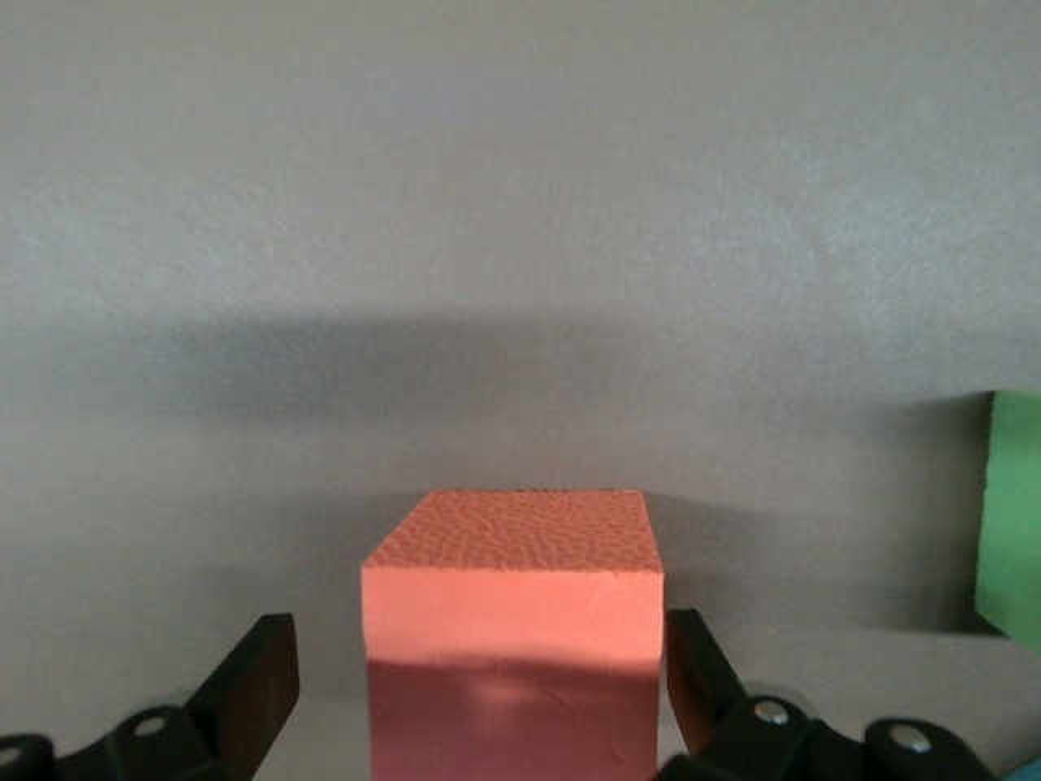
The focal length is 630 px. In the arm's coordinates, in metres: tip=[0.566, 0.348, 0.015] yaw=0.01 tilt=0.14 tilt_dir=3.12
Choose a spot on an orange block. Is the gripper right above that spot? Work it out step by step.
Orange block: at (511, 602)
Where the gripper would land: (483, 622)
Error right in the image ≈ 0.014 m
Error up in the image ≈ 0.027 m
Image right, in the arm's axes = (cos(yaw), sin(yaw)) = (cos(0.01), sin(0.01)) = (1.000, 0.010)
Image up, in the arm's axes = (-sin(yaw), cos(yaw)) = (-0.010, 1.000)
Move = error right * image right + error up * image up = 0.014 * (1.000, 0.010) + 0.027 * (-0.010, 1.000) = (0.014, 0.027) m
New position = tip + move = (0.566, 0.348) + (0.014, 0.027) = (0.580, 0.375) m
Length of the move = sqrt(0.014^2 + 0.027^2) = 0.030 m
Lined up (within 0.02 m)? 0.030 >= 0.02, so no
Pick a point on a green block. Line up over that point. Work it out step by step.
Green block: at (1010, 541)
Where the gripper would land: (483, 622)
Error right in the image ≈ 0.129 m
Error up in the image ≈ 0.023 m
Image right, in the arm's axes = (cos(yaw), sin(yaw)) = (cos(0.01), sin(0.01)) = (1.000, 0.010)
Image up, in the arm's axes = (-sin(yaw), cos(yaw)) = (-0.010, 1.000)
Move = error right * image right + error up * image up = 0.129 * (1.000, 0.010) + 0.023 * (-0.010, 1.000) = (0.129, 0.024) m
New position = tip + move = (0.566, 0.348) + (0.129, 0.024) = (0.695, 0.372) m
Length of the move = sqrt(0.129^2 + 0.024^2) = 0.131 m
Already lined up (within 0.02 m)? 0.131 >= 0.02, so no
